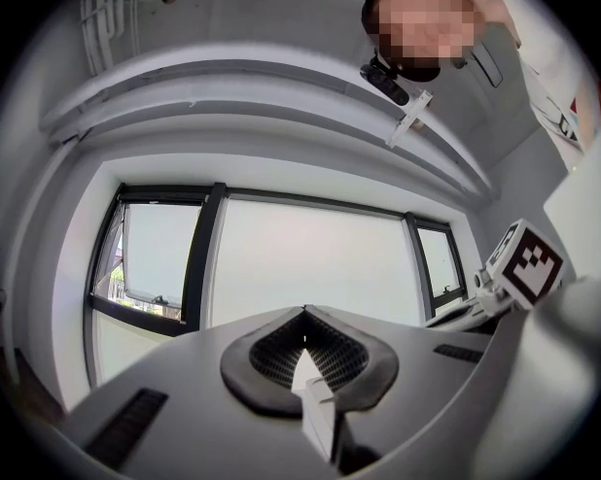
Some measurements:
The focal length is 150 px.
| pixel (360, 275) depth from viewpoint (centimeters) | 97.5 |
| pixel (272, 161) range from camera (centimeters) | 73.2 |
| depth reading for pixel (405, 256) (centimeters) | 114.6 |
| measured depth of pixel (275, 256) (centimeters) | 88.7 |
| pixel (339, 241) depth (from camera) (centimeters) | 103.3 |
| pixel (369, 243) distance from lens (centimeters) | 109.3 |
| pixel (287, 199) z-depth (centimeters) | 100.4 |
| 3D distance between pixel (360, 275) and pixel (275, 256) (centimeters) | 59.7 |
